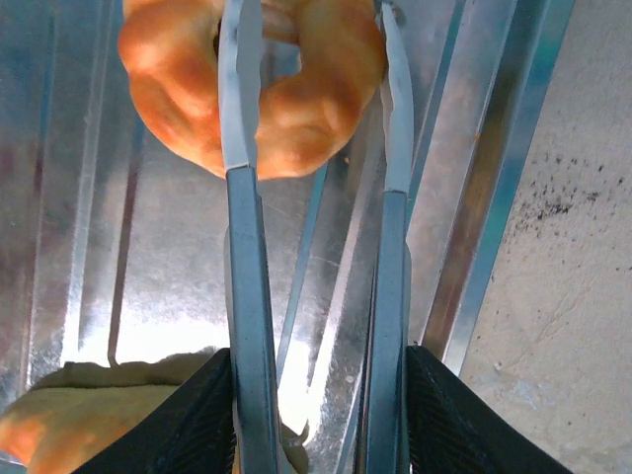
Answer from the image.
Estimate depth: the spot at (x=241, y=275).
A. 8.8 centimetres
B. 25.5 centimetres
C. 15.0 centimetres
A

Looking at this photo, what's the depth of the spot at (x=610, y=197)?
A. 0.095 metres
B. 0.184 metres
B

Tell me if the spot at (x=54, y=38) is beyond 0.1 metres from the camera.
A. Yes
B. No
A

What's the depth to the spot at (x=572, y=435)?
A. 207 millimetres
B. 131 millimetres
A

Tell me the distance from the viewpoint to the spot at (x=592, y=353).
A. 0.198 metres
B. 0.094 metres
A

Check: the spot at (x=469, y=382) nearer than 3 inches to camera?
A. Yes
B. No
B

